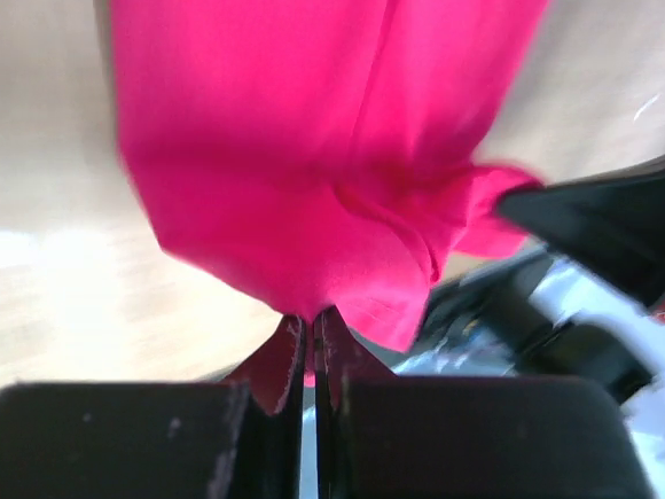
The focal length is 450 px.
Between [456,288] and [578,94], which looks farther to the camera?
[456,288]

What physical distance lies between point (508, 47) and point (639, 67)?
188mm

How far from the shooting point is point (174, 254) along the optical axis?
0.184 metres

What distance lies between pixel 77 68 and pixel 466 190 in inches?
7.17

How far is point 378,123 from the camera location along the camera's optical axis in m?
0.219

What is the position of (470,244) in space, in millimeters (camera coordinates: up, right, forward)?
(3, 80, 262)

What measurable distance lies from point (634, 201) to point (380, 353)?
25.0 cm

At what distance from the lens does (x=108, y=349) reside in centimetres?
22.7

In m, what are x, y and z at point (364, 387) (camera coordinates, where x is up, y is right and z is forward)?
(-0.011, 0.002, 0.035)

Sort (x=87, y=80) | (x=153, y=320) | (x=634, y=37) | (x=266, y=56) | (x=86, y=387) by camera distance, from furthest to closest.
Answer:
1. (x=634, y=37)
2. (x=153, y=320)
3. (x=266, y=56)
4. (x=87, y=80)
5. (x=86, y=387)

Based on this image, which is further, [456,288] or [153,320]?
[456,288]

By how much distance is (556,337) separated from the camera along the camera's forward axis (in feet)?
1.402

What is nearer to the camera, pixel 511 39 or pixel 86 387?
pixel 86 387

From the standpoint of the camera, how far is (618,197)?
225 mm

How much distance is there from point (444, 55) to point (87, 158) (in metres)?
0.163

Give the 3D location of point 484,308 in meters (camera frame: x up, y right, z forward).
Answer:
(-0.061, 0.157, 0.467)

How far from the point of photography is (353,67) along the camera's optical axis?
0.190 meters

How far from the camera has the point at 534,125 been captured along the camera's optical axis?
320 millimetres

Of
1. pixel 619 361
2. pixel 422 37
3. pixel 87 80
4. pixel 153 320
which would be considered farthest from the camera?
pixel 619 361

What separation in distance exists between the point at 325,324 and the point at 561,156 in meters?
0.334

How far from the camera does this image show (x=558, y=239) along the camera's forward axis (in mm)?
244

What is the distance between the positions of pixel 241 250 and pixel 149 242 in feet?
0.183

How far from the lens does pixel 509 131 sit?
307 millimetres
